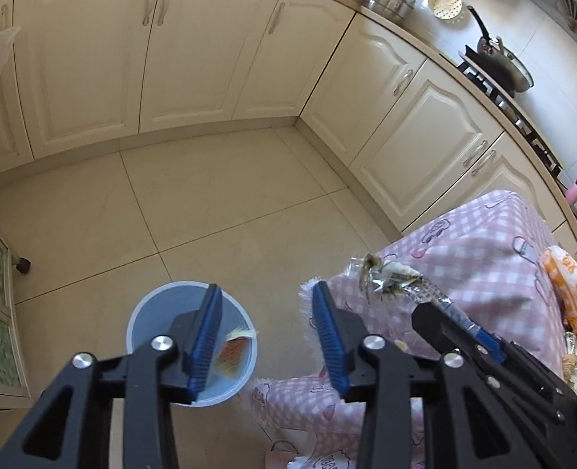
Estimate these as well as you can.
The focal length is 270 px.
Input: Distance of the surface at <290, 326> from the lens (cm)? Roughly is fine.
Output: 83
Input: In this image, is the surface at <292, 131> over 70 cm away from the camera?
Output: yes
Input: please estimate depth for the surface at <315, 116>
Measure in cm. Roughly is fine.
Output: 132
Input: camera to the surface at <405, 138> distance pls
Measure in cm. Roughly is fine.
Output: 102
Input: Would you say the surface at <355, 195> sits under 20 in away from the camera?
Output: no
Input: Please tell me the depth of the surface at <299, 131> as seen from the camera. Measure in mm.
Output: 1436
